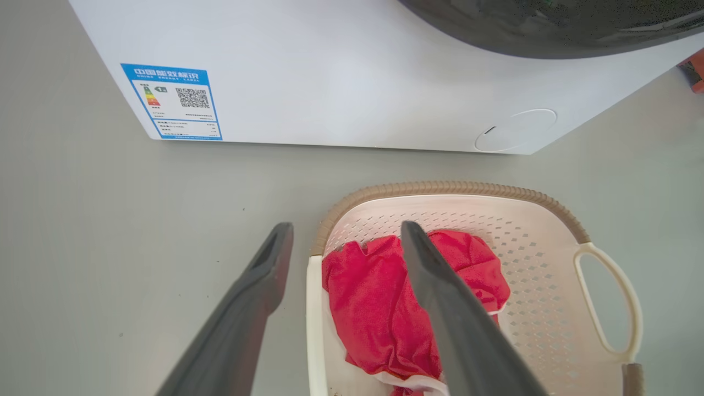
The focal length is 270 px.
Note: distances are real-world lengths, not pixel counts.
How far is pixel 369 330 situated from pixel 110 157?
0.419 meters

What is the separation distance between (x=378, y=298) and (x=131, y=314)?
290 mm

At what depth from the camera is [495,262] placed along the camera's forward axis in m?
0.321

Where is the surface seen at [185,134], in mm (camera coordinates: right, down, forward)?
(-195, -68, 310)

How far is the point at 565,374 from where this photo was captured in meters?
0.279

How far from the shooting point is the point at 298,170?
0.407m

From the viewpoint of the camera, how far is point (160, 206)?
347 mm

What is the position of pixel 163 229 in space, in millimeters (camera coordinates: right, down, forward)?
(-242, 50, 337)

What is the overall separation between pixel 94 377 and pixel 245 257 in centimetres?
19.5

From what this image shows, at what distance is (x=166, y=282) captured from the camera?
1.033ft

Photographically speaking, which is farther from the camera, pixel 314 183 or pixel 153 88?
pixel 314 183

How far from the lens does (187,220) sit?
34.7 centimetres

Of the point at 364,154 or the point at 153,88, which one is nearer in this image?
the point at 153,88

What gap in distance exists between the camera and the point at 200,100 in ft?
0.867

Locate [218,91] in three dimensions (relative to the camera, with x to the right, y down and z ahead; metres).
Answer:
(-0.128, -0.098, 0.255)

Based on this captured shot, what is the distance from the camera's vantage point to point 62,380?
25.9 cm

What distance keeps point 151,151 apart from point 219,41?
0.249 m

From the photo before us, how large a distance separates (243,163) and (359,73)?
0.228 meters

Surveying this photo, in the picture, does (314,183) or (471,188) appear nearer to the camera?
(471,188)

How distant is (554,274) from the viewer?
0.304 meters

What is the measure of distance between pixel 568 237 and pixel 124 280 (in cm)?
51.9
